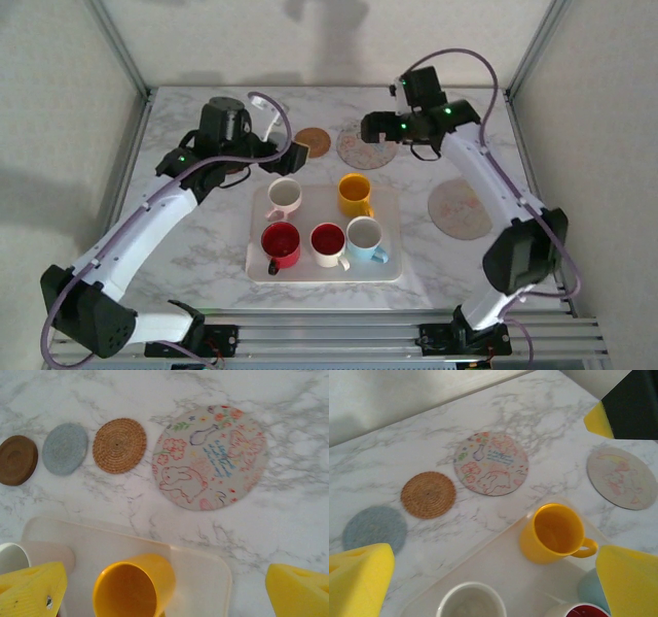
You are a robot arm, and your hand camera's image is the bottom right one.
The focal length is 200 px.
Looking down the gripper's axis, the fingertips are behind the white cup at (x=471, y=604) by 12.2 cm.
To grasp the white cup at (x=471, y=604), the jaws have to slide left.
